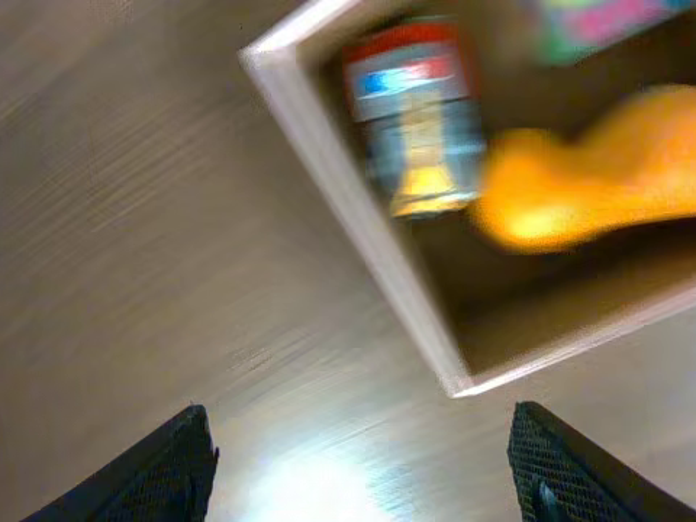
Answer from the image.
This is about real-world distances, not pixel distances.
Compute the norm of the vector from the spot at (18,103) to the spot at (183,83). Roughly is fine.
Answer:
Roughly 13 cm
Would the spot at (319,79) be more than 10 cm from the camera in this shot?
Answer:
Yep
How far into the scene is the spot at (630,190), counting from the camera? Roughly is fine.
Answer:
Roughly 21 cm
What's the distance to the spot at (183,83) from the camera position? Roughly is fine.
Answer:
Roughly 32 cm
